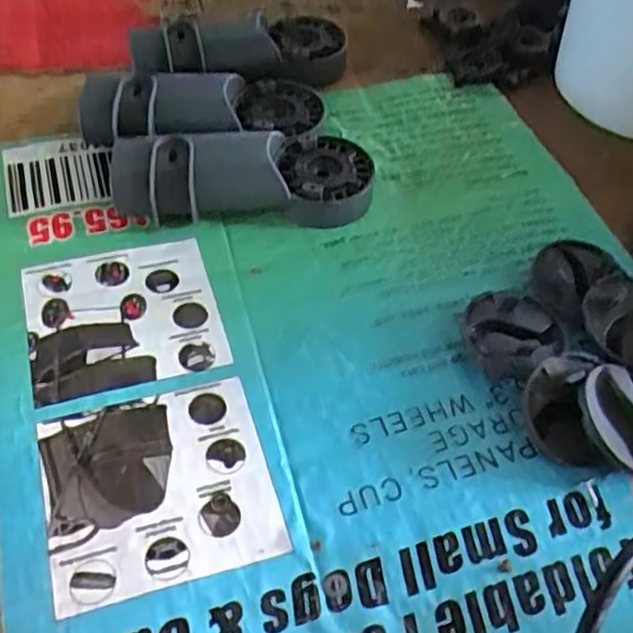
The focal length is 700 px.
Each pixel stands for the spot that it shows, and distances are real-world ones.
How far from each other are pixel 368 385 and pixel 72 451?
155mm

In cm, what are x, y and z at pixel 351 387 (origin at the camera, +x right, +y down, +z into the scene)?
(1.9, 3.8, 37.9)

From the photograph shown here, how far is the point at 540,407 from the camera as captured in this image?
356 mm

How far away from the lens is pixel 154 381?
1.226 ft

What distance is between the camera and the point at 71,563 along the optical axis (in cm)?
31.2

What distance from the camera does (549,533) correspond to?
0.332 m

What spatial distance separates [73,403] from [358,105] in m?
0.321

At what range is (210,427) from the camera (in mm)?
359

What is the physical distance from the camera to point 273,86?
0.516 metres

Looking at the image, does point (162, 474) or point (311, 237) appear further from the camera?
point (311, 237)

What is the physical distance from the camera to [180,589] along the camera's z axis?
0.308 meters

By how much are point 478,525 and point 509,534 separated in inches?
0.59

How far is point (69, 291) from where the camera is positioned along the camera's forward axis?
40.8 centimetres

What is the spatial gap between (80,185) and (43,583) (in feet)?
1.006

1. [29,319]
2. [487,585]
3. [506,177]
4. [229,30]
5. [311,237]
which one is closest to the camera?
[487,585]

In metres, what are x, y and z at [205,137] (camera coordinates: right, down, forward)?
(-0.071, -0.114, 0.450)

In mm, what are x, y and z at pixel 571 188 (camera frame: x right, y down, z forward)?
(176, -88, 482)

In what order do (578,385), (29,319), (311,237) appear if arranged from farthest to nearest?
(311,237)
(29,319)
(578,385)

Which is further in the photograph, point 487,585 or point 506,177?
point 506,177

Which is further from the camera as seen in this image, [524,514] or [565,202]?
[565,202]

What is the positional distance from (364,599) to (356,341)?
141mm

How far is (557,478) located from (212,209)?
0.262m

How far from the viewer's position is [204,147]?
447 millimetres
